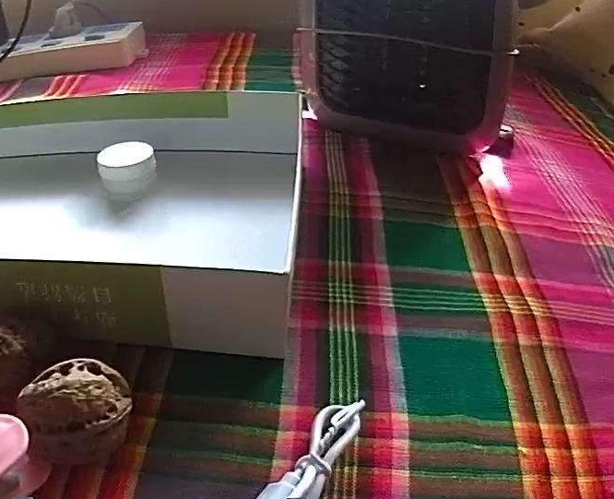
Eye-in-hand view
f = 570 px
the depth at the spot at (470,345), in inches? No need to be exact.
Approximately 8 in.
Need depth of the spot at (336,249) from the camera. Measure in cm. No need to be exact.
Approximately 24 cm.
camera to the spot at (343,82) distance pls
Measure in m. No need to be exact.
Approximately 0.31 m.
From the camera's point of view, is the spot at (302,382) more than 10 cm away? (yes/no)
Yes.
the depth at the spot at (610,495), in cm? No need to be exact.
Approximately 15 cm.
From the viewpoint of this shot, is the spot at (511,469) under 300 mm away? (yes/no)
Yes.
